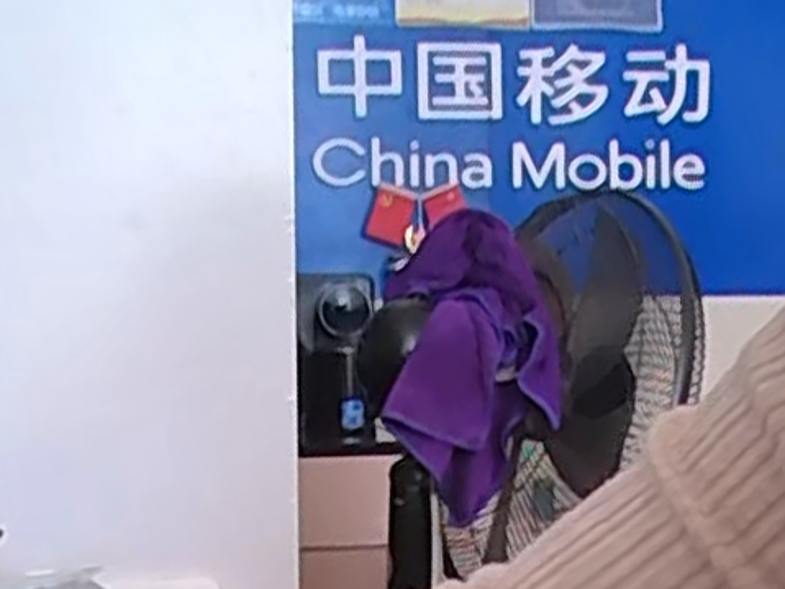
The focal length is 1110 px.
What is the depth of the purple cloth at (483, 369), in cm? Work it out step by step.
Edge pixels: (465, 209), (463, 527)
Actual span ≈ 31.2 cm
Span in pixels = sqrt((465 - 463)^2 + (527 - 209)^2) = 318 px
Depth = focal length * actual span / span in pixels = 1110 * 31.2 / 318 = 108.9 cm
